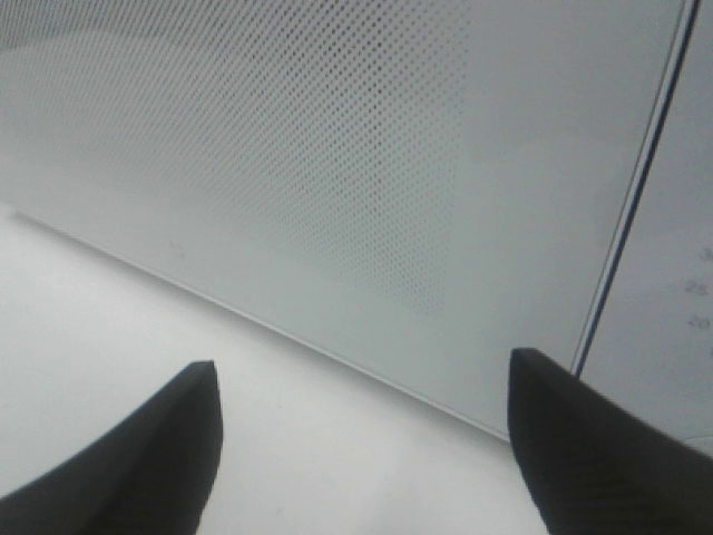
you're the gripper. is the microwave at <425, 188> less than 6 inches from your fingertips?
Yes.
